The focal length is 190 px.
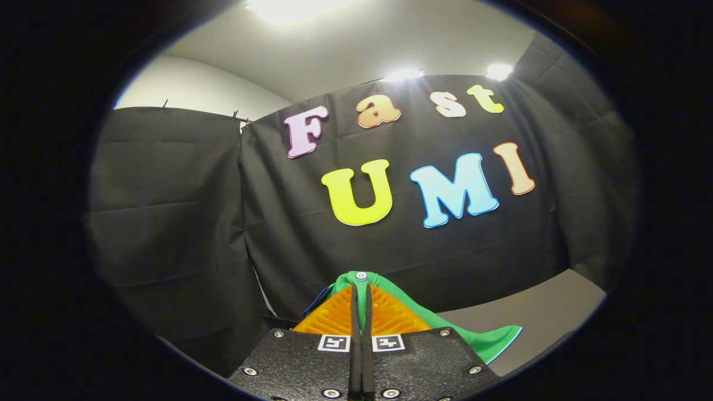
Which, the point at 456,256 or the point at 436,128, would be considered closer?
the point at 456,256

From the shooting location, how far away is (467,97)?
77.6 centimetres

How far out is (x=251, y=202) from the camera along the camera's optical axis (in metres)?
0.88

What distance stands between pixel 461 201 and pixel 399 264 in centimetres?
42.5

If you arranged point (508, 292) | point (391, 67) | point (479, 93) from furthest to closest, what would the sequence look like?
point (391, 67), point (479, 93), point (508, 292)

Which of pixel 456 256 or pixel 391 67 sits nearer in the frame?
pixel 456 256

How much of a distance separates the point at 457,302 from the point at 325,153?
1.07 metres

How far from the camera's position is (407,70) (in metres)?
1.89

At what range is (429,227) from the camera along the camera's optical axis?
77.3 centimetres

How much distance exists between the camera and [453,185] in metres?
0.76

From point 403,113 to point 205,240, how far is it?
1.21 meters

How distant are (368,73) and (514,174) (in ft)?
7.49

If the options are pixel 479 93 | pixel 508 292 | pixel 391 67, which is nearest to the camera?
pixel 508 292

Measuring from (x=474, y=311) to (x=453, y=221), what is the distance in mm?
549

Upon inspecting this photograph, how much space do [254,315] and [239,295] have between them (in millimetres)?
135

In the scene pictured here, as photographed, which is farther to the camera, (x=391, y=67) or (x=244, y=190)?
(x=391, y=67)

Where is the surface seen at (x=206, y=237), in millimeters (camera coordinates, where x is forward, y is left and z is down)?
(638, 689, 185)

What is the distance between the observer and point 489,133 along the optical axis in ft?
2.34

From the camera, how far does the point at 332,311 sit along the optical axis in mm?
100

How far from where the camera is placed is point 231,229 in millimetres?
766

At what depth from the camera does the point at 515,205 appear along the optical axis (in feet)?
2.11

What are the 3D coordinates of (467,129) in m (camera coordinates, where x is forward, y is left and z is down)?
(0.758, -0.543, -0.415)

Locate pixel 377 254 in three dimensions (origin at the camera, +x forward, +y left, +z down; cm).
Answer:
(80.4, -9.2, 27.9)
